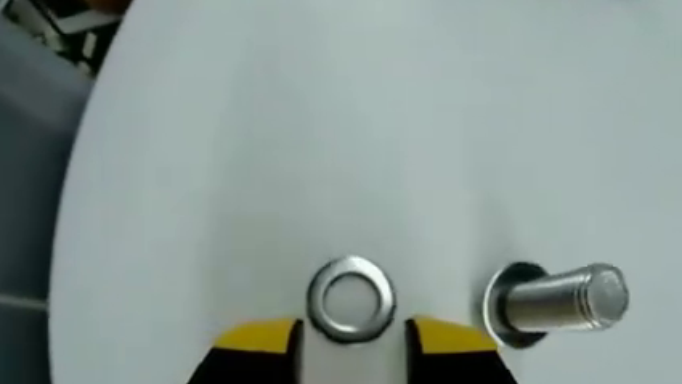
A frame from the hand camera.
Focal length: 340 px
Input: To pick up the washer at column 347, row 267, how wide is it across? Round it.
Output: 4 cm.
